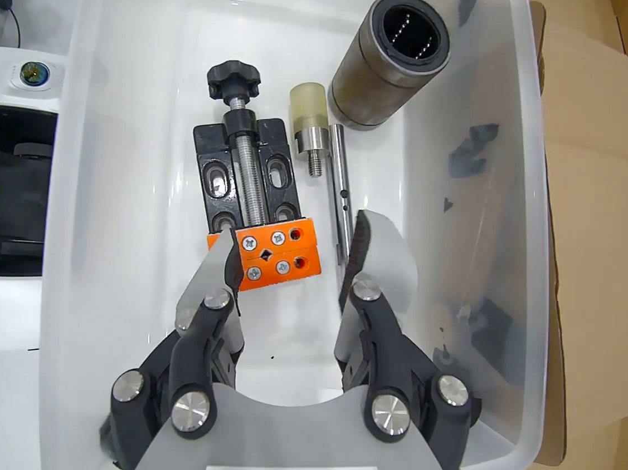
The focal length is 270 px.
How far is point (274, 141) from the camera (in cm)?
16.8
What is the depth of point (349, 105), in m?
0.18
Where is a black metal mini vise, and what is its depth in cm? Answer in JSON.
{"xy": [251, 179], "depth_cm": 15.6}
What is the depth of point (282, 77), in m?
0.20
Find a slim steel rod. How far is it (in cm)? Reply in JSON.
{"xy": [340, 184], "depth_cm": 19.1}
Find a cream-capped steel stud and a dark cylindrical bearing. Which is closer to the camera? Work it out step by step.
Cream-capped steel stud: pixel (310, 123), depth ≈ 17.9 cm
Dark cylindrical bearing: pixel (390, 62), depth ≈ 13.3 cm
Compare the depths: 13.3 < 17.9
Closer to the camera: dark cylindrical bearing
